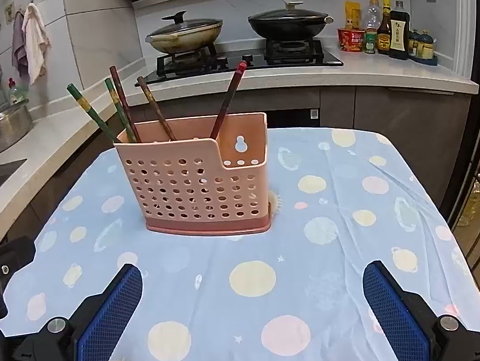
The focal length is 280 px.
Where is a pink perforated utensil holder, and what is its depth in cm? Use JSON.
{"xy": [196, 185], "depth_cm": 32.4}
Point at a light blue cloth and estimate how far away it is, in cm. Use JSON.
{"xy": [252, 355], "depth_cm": 23.6}
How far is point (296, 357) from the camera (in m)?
0.230
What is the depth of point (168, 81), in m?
0.892
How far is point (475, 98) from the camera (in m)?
0.767
